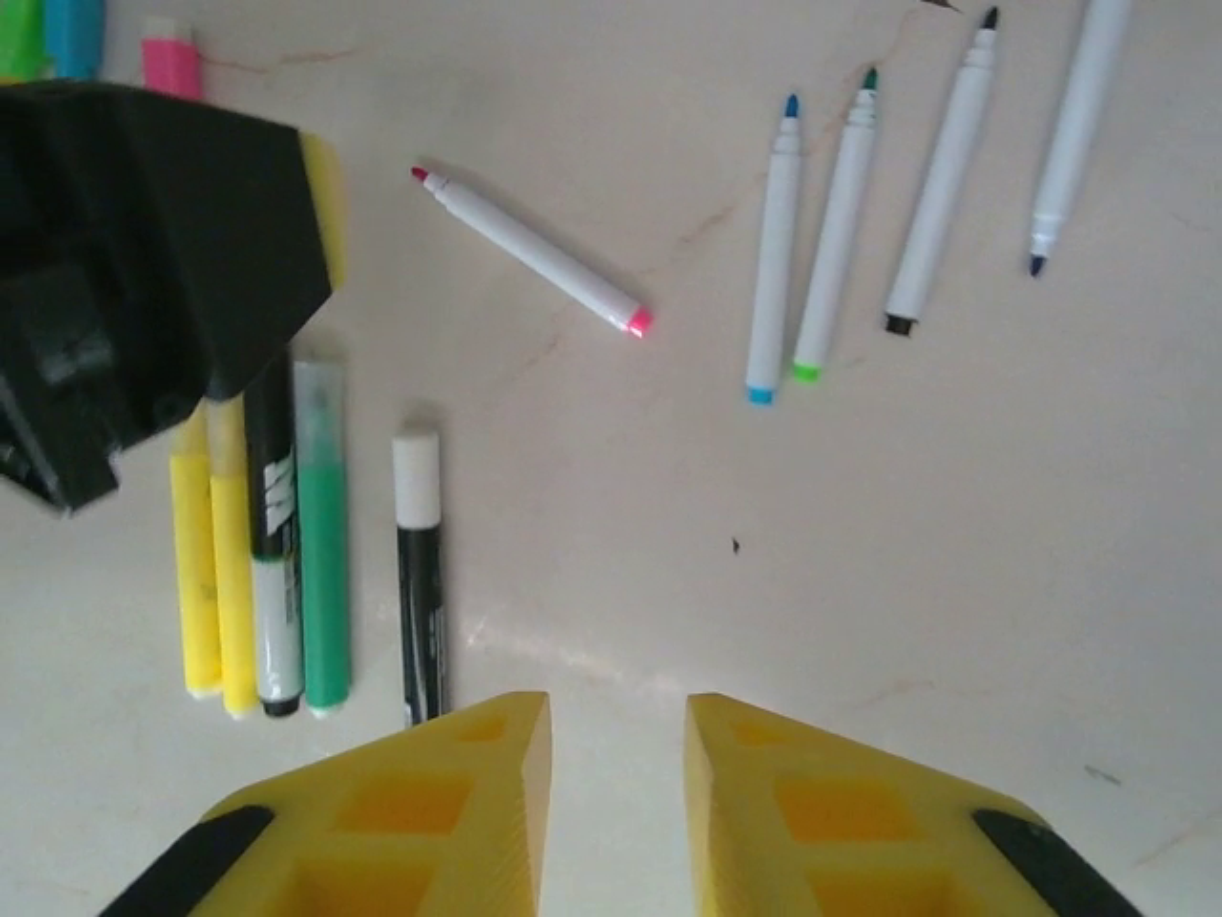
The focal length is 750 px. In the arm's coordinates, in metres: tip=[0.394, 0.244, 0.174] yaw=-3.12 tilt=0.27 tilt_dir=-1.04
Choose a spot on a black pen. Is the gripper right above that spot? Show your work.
Black pen: at (417, 447)
Spot straight below the gripper: (681, 454)
Error right in the picture: about -0.087 m
Error up in the picture: about 0.002 m
Picture right, in the arm's axes = (cos(yaw), sin(yaw)) = (cos(-3.12), sin(-3.12)) = (-1.000, -0.022)
Picture up, in the arm's axes = (-sin(yaw), cos(yaw)) = (0.022, -1.000)
Move = error right * picture right + error up * picture up = -0.087 * (-1.000, -0.022) + 0.002 * (0.022, -1.000) = (0.087, 0.000) m
New position = tip + move = (0.394, 0.244) + (0.087, 0.000) = (0.481, 0.244) m
Length of the move = sqrt(0.087^2 + 0.000^2) = 0.087 m
Lined up (within 0.02 m)? 0.087 >= 0.02, so no
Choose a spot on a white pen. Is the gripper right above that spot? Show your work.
White pen: at (969, 96)
Spot straight below the gripper: (681, 454)
Error right in the picture: about 0.076 m
Error up in the picture: about 0.104 m
Picture right, in the arm's axes = (cos(yaw), sin(yaw)) = (cos(-3.12), sin(-3.12)) = (-1.000, -0.022)
Picture up, in the arm's axes = (-sin(yaw), cos(yaw)) = (0.022, -1.000)
Move = error right * picture right + error up * picture up = 0.076 * (-1.000, -0.022) + 0.104 * (0.022, -1.000) = (-0.074, -0.106) m
New position = tip + move = (0.394, 0.244) + (-0.074, -0.106) = (0.320, 0.138) m
Length of the move = sqrt((-0.074)^2 + (-0.106)^2) = 0.129 m
Lined up (within 0.02 m)? 0.129 >= 0.02, so no
